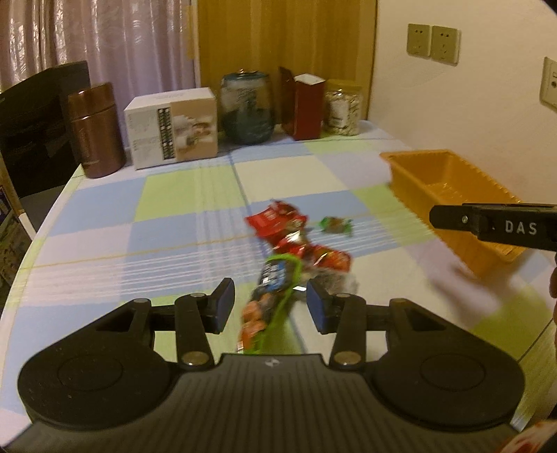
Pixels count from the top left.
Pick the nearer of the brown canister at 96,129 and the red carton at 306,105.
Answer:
The brown canister.
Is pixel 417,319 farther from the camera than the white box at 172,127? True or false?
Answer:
False.
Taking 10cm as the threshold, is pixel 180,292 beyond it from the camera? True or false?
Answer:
True.
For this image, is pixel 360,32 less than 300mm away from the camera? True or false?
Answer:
False.
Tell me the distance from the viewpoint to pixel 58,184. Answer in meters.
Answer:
About 0.63m.
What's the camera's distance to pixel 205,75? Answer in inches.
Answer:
About 22in.
